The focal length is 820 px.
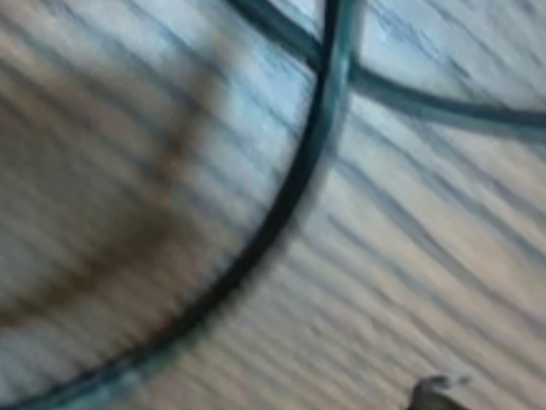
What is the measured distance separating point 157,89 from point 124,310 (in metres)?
0.036

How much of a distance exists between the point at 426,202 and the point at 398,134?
0.013 meters

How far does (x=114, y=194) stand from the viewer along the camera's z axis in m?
0.124

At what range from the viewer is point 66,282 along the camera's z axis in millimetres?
126

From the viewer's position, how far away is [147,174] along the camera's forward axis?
0.125 metres

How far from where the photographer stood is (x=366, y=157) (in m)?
0.135

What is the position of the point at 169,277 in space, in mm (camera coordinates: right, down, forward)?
(-17, 12, 131)

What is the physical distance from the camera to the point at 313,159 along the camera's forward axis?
0.133m

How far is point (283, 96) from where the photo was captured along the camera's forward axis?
12.8 centimetres

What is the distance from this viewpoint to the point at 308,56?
127 mm

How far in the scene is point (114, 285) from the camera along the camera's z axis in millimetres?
129

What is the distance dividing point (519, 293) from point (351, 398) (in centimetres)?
3.4

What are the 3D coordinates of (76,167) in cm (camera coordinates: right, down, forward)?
(-3.0, -0.6, 12.1)

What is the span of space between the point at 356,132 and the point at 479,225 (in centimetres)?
2.8

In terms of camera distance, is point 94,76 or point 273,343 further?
point 273,343

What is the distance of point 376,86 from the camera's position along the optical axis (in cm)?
13.1

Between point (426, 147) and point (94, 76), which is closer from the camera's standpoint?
point (94, 76)

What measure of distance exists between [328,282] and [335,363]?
1.5 cm

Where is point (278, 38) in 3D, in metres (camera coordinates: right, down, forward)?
(0.000, -0.025, 0.124)
